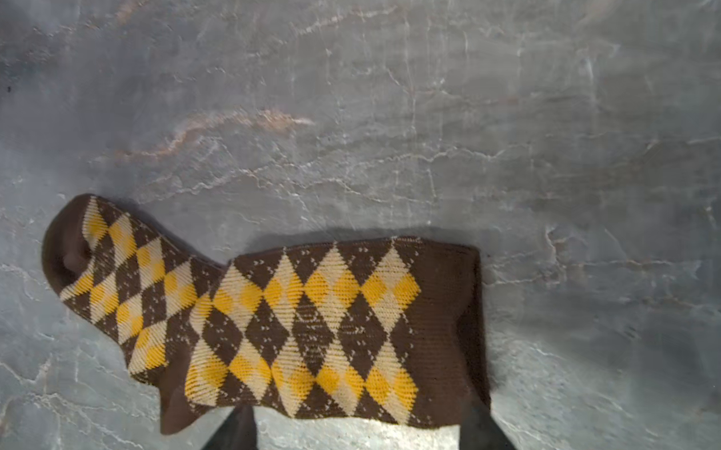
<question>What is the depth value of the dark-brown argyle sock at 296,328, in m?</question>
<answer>Somewhere near 0.189 m.</answer>
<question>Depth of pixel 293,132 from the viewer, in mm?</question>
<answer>I'd say 210 mm.</answer>
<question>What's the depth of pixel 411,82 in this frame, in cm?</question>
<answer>Looks like 18.5 cm.</answer>
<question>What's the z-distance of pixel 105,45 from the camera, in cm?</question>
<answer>It's about 28.0 cm away.</answer>
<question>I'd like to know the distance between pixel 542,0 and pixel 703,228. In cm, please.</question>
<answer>They're about 10.4 cm apart.</answer>
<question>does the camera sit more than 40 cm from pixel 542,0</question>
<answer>No</answer>
